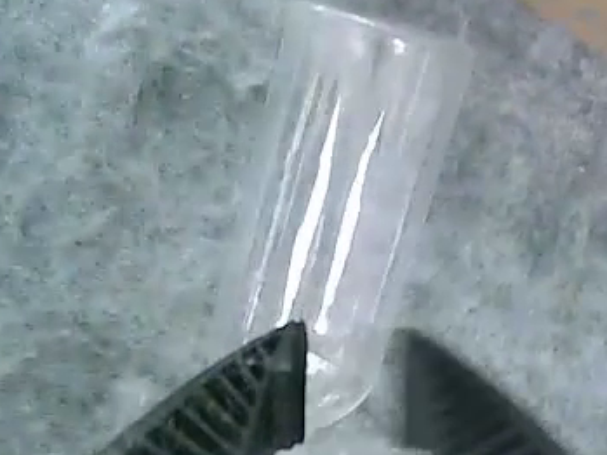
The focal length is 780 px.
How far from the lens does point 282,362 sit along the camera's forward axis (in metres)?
0.123

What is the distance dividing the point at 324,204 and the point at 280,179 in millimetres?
13

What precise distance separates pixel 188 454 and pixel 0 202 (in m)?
0.130

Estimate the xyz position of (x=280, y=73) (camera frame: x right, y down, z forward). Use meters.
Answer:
(-0.006, -0.039, 0.200)

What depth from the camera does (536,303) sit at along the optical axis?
201mm

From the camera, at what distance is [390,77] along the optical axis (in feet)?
0.650

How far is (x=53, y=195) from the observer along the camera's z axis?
0.684ft

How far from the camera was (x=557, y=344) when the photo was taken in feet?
0.663

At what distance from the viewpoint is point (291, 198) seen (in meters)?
0.204

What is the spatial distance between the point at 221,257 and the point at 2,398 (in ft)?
0.228

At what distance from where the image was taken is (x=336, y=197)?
0.203 meters

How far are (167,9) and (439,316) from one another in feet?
0.343

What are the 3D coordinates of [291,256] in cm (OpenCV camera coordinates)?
(-0.3, 0.7, 20.5)

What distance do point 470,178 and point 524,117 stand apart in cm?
2.1

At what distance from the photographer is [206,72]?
0.661 feet

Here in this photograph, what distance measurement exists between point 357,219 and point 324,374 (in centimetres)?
4.2

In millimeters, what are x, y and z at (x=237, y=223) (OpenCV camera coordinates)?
(-17, -1, 205)

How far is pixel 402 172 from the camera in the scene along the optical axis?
0.658ft
